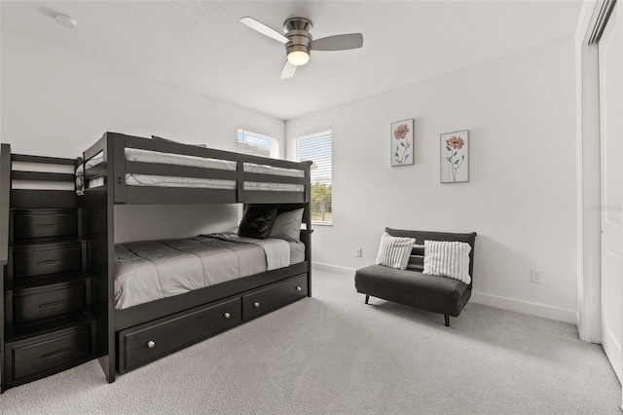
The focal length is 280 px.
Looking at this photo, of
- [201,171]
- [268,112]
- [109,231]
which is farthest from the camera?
[268,112]

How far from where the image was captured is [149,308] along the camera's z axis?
1.95 metres

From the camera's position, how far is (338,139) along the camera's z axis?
4223 millimetres

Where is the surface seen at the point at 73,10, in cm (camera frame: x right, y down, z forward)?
(-181, -150, 211)

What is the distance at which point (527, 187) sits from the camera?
272 centimetres

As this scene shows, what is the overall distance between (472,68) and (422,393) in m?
3.15

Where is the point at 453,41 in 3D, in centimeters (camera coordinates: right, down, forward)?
(130, -153, 255)

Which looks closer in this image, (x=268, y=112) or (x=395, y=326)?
(x=395, y=326)

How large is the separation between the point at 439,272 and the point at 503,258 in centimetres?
74

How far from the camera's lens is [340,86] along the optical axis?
3.51m

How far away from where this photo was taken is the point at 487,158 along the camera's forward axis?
294cm

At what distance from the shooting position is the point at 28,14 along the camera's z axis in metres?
2.16

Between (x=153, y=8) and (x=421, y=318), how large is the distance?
11.4ft

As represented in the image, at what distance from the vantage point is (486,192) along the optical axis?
116 inches

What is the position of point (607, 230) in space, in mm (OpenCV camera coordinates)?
(2033, 157, 1901)

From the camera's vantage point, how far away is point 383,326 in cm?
247

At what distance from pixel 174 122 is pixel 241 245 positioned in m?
1.95

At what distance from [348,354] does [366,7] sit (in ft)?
8.50

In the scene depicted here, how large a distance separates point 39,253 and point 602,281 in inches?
166

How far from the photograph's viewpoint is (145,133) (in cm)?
322

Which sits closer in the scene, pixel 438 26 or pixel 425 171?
pixel 438 26

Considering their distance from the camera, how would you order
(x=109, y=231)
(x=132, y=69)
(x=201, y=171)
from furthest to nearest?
(x=132, y=69) > (x=201, y=171) > (x=109, y=231)

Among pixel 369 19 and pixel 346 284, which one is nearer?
pixel 369 19
